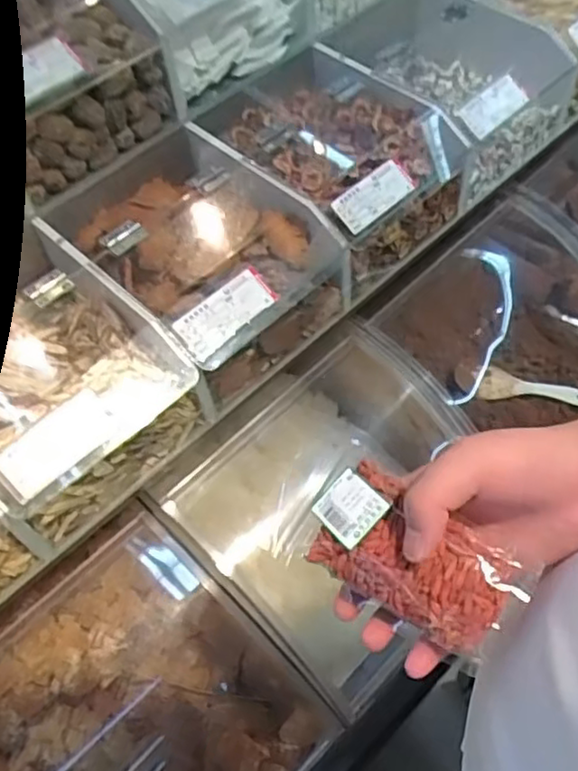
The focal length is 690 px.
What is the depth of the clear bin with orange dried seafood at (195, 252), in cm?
71.3
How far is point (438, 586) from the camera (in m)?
0.359
